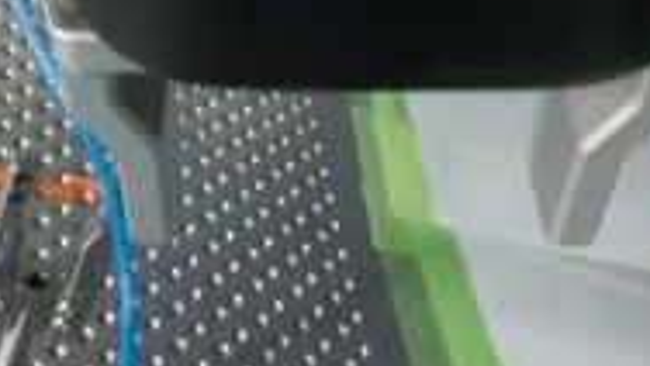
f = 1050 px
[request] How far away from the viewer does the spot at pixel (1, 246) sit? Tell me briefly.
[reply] Roughly 26.6 centimetres from the viewpoint.
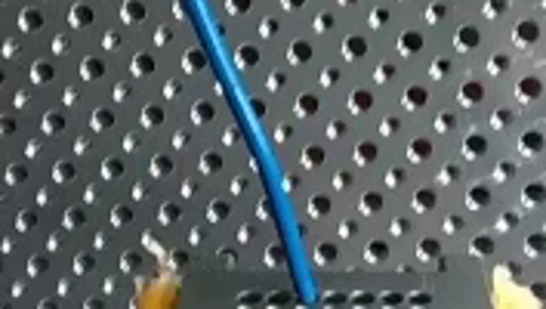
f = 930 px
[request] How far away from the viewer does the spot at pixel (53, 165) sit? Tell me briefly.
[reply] Roughly 37.0 centimetres from the viewpoint.
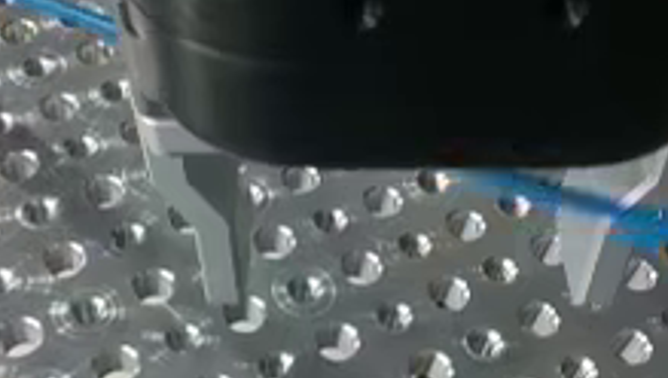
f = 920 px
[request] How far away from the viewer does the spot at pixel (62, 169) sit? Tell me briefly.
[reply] Roughly 21.2 centimetres from the viewpoint.
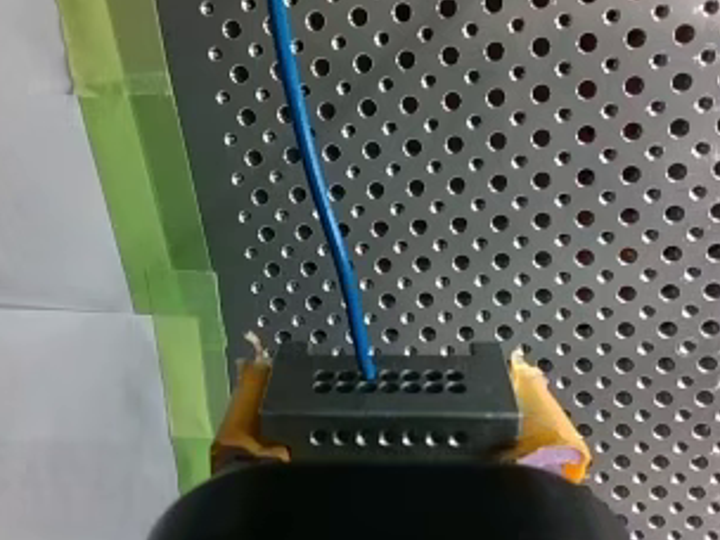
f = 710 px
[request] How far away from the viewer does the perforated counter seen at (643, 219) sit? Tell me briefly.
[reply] Roughly 33.6 centimetres from the viewpoint.
